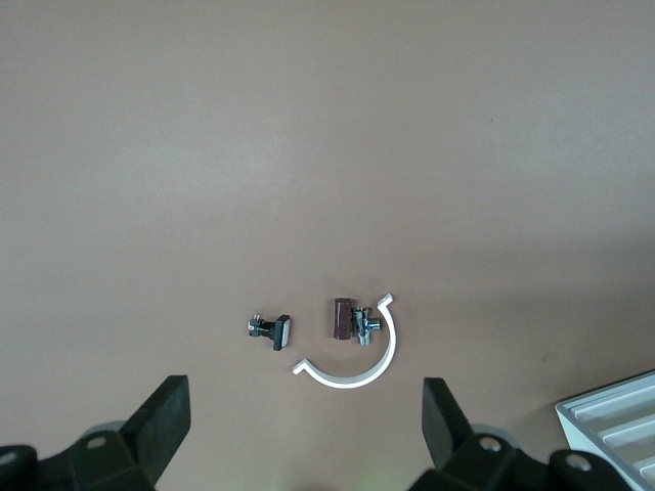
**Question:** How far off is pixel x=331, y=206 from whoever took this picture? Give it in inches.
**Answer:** around 24.5 inches

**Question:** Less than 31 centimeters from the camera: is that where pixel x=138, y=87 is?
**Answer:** no

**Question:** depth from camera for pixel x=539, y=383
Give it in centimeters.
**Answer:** around 64.1 centimeters

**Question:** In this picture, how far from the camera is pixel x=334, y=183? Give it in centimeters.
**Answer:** around 61.8 centimeters

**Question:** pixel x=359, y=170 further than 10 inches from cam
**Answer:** yes

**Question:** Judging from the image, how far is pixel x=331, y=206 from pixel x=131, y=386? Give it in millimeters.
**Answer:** around 463 millimeters

